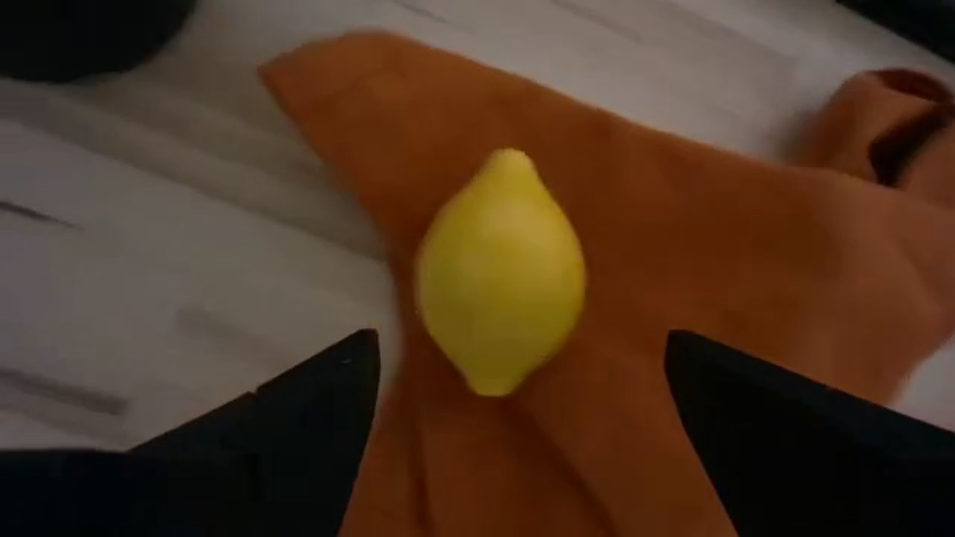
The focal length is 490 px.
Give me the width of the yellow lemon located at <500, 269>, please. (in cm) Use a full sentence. To grasp the yellow lemon located at <500, 269>, the gripper must open about 4.6 centimetres.
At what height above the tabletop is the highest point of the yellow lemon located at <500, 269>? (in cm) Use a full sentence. Measured up from the tabletop, the highest point of the yellow lemon located at <500, 269> is at 4.2 centimetres.
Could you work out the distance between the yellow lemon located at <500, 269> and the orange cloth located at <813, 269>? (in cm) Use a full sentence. The 3D distance between the yellow lemon located at <500, 269> and the orange cloth located at <813, 269> comes to 8.3 centimetres.
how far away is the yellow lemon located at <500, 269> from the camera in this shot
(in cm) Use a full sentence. The range from the camera to the yellow lemon located at <500, 269> is 11.4 centimetres.
